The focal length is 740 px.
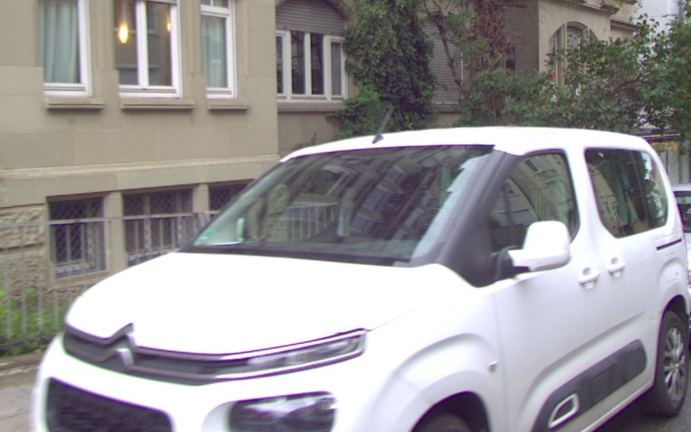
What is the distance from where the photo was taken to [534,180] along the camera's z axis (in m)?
3.77

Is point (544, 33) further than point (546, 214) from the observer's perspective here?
Yes

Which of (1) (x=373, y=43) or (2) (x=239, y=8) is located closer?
(2) (x=239, y=8)

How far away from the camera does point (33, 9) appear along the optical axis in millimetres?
7766

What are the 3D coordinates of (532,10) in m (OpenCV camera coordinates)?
(3.44, -3.65, 13.61)

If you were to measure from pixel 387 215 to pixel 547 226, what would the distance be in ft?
6.84

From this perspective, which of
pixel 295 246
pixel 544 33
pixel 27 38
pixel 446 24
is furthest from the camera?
pixel 544 33

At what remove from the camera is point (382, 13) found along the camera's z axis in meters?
11.4

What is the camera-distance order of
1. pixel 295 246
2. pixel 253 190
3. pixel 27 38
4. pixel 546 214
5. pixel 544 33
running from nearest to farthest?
1. pixel 546 214
2. pixel 253 190
3. pixel 295 246
4. pixel 27 38
5. pixel 544 33

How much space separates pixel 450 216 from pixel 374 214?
6.09 feet

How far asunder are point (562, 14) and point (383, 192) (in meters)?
14.2

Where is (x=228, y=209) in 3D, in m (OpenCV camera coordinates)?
(-0.62, -0.03, 3.91)

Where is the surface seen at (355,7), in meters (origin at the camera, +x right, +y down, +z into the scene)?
(0.18, -3.43, 12.47)

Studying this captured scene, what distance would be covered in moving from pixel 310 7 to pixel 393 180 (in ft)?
27.8

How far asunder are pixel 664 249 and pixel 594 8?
1578 centimetres

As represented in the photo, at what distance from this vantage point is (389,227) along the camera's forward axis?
4.87 metres

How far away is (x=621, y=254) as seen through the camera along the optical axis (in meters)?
4.09

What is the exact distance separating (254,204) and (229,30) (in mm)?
6782

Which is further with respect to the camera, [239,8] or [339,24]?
[339,24]

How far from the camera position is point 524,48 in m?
17.1

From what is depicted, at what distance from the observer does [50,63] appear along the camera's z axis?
27.6ft

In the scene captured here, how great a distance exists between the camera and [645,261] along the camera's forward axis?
4.36 meters

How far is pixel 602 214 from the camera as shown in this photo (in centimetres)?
399
